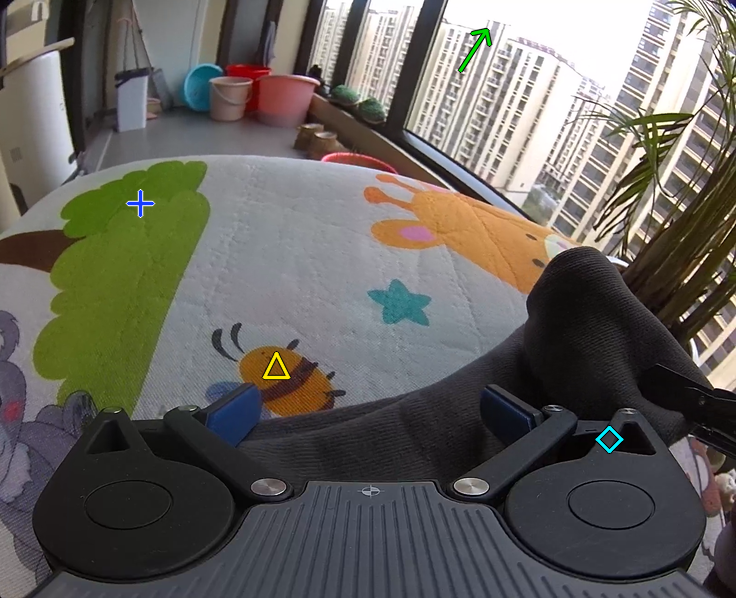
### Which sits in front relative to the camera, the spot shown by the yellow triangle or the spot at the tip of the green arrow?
The spot shown by the yellow triangle.

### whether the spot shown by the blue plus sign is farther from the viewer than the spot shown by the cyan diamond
Yes.

